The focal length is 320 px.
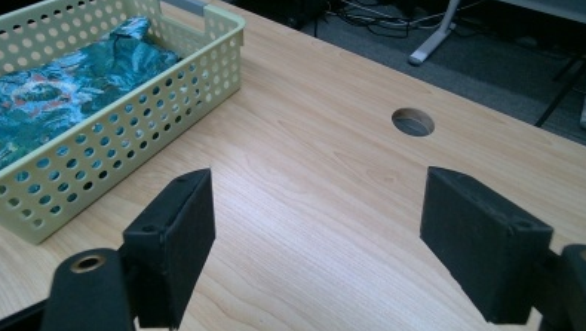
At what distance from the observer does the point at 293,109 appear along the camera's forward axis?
1.262 feet

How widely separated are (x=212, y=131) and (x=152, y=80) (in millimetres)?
94

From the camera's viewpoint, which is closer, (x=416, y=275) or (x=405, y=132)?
(x=416, y=275)

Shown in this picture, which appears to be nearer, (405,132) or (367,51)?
(405,132)

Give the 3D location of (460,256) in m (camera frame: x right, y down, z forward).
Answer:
(0.042, 0.023, 0.082)

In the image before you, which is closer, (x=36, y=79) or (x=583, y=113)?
(x=36, y=79)

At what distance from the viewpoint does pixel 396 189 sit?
31.8 centimetres

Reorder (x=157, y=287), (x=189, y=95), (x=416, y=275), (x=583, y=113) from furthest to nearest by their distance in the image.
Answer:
(x=583, y=113), (x=189, y=95), (x=416, y=275), (x=157, y=287)

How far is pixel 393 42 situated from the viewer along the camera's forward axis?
177.0cm

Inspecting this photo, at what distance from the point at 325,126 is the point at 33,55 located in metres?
0.34

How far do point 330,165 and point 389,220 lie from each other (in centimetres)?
8.0

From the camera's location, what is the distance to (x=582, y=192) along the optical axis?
0.33 meters

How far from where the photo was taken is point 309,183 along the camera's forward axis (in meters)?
0.32

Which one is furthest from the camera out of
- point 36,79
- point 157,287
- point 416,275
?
point 36,79

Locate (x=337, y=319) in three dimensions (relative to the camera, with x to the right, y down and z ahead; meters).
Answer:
(0.033, 0.115, 0.239)

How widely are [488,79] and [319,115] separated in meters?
1.58

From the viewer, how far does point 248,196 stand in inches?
11.93

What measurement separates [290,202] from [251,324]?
0.11m

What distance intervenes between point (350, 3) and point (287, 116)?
76.53 inches

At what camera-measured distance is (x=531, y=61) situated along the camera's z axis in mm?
1723

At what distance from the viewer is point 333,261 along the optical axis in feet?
0.88

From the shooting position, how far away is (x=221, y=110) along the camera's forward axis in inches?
14.81

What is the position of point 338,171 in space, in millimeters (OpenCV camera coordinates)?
(47, 6, 329)
